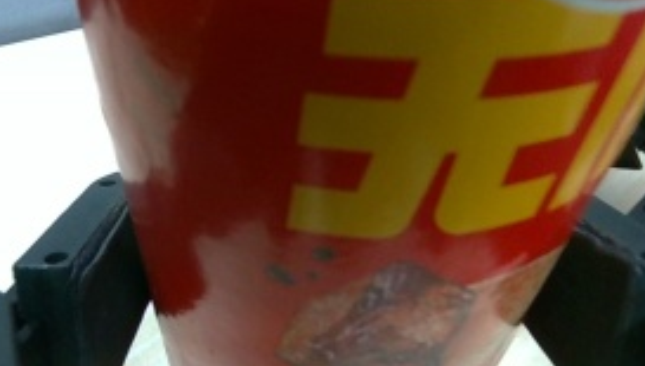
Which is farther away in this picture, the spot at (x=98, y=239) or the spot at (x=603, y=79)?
the spot at (x=98, y=239)
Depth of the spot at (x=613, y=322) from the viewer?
3.0 inches
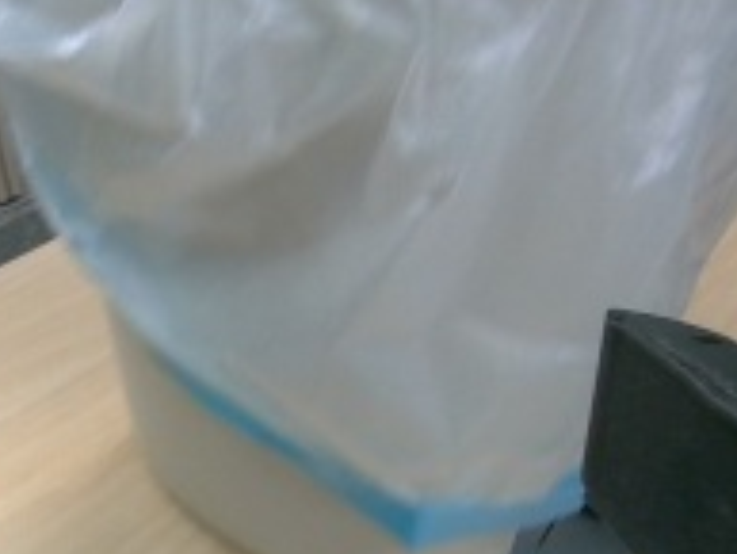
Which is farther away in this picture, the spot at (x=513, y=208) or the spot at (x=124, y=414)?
the spot at (x=124, y=414)
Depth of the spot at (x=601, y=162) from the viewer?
8.4 inches
